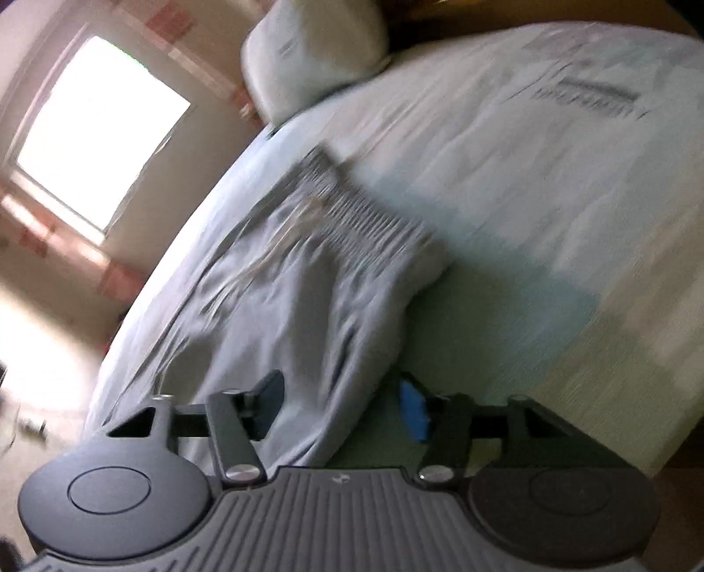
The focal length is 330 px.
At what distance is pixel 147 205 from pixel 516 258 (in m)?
2.70

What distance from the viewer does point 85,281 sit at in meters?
2.23

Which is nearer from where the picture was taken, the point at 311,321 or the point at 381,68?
the point at 311,321

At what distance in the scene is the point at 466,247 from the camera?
0.16 meters

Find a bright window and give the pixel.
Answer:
[97, 145]

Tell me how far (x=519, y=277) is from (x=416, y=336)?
56 mm

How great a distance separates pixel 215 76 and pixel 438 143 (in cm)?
236.7

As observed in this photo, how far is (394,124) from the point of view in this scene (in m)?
0.29

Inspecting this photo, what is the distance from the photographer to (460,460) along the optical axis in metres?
0.06

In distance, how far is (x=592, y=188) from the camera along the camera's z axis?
12.3cm

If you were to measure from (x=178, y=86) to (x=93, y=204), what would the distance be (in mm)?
1192

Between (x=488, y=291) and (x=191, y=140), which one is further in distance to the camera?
(x=191, y=140)

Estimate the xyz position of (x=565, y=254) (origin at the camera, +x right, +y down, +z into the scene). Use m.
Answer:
(0.100, -0.021, 0.122)

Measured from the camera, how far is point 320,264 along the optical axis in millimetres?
188

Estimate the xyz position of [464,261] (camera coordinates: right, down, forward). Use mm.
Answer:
(62, -21, 159)

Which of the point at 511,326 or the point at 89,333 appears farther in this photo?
the point at 89,333

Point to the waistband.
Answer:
(365, 225)

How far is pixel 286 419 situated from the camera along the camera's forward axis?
157mm

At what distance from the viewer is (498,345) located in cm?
12.6
